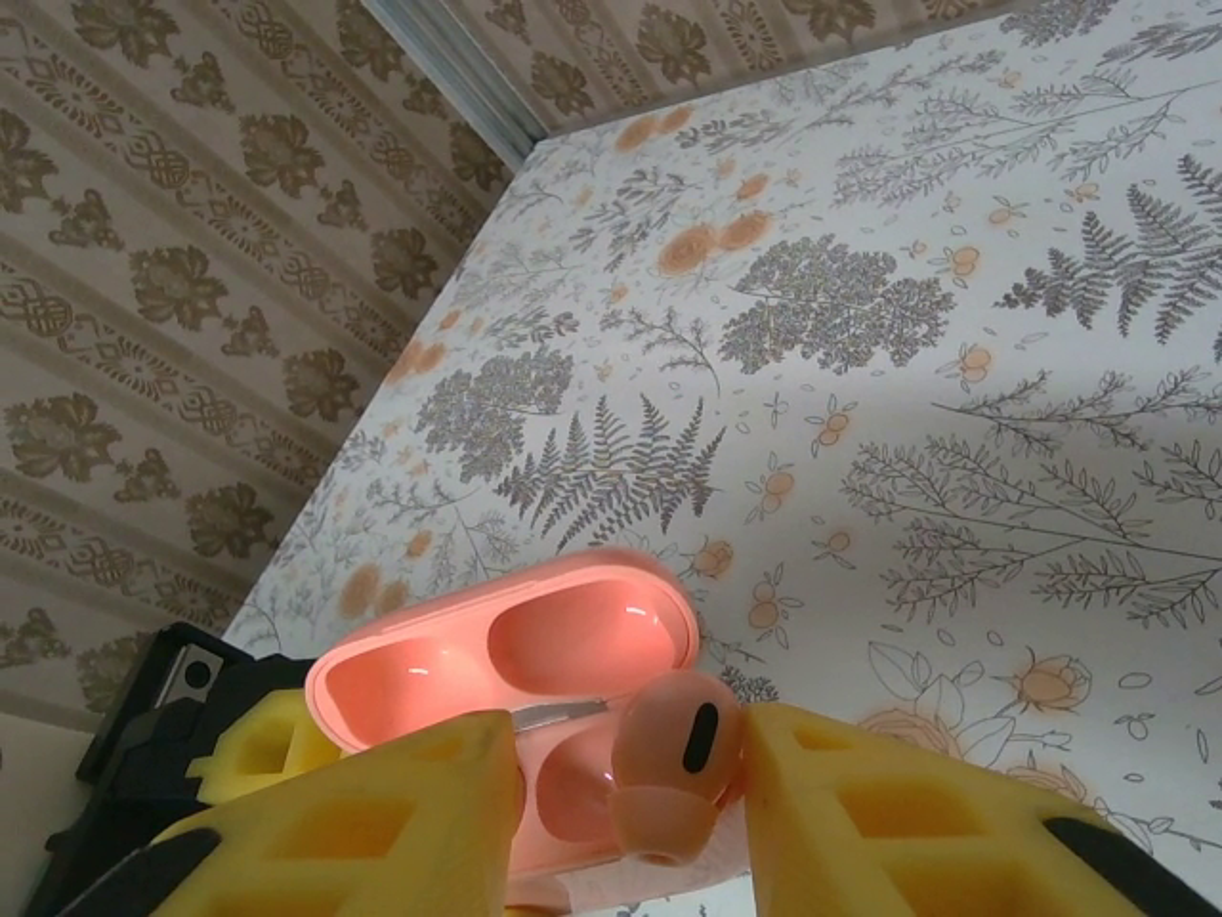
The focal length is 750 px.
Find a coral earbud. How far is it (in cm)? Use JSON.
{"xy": [676, 749], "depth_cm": 8.7}
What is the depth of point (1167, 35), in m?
0.334
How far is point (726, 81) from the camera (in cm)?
59.1
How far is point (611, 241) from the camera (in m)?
0.532
